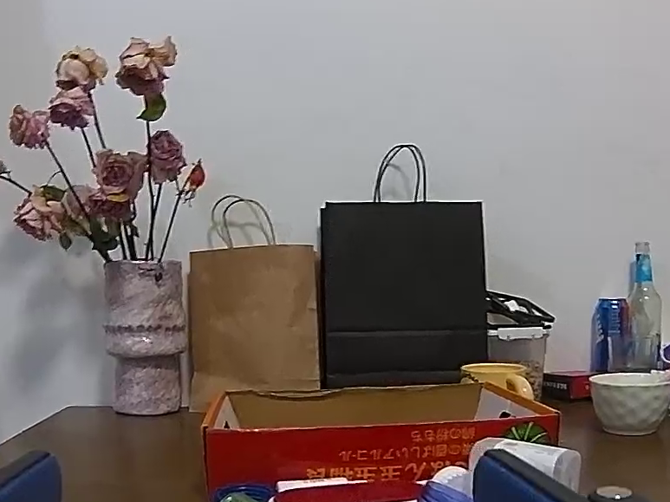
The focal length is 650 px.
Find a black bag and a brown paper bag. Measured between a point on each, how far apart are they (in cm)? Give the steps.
Black bag: pixel (404, 306), depth ≈ 98.0 cm
Brown paper bag: pixel (255, 329), depth ≈ 102.8 cm
Gap across the image ≈ 23.2 cm
Depth gap = 102.8 − 98.0 = 4.8 cm
Distance = √(gap across the image² + depth gap²) = √(23.2² + 4.8²) = 23.7 cm
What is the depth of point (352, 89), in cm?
108.8
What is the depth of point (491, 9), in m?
1.080
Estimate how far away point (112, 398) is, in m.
1.106
